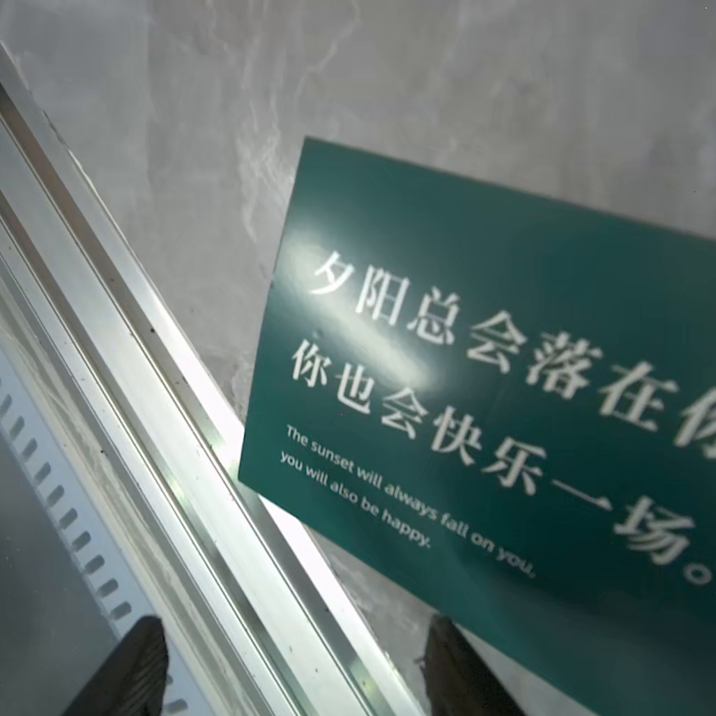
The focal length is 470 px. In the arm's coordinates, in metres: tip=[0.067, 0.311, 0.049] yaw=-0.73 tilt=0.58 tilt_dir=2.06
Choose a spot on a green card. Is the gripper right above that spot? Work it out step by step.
Green card: pixel (634, 434)
Going straight down, the gripper lands at: (368, 542)
Offset right in the image ~ 0.052 m
Offset up in the image ~ 0.041 m
Image right, in the arm's axes = (cos(yaw), sin(yaw)) = (cos(-0.73), sin(-0.73)) = (0.745, -0.667)
Image up, in the arm's axes = (-sin(yaw), cos(yaw)) = (0.667, 0.745)
Move = offset right * image right + offset up * image up = 0.052 * (0.745, -0.667) + 0.041 * (0.667, 0.745) = (0.066, -0.004) m
Goal = tip + move = (0.067, 0.311) + (0.066, -0.004) = (0.133, 0.307) m
Length of the move = sqrt(0.066**2 + (-0.004)**2) = 0.066 m
Lined up (within 0.02 m)? 0.066 >= 0.02, so no
